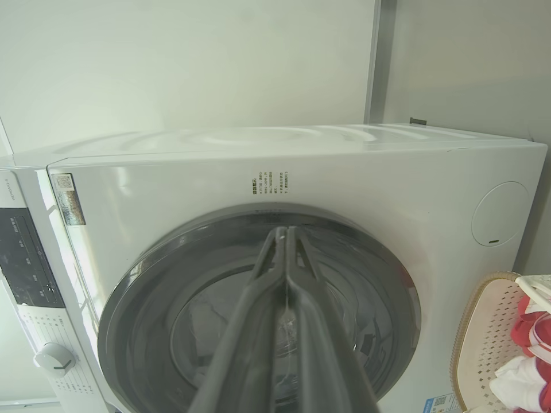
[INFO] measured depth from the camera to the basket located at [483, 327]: 42 cm
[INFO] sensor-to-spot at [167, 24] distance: 87 cm
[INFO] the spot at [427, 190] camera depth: 41 cm
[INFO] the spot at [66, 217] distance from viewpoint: 39 cm
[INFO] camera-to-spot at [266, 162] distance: 38 cm
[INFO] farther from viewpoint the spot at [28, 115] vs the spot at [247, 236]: The spot at [28, 115]
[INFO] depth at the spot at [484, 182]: 42 cm
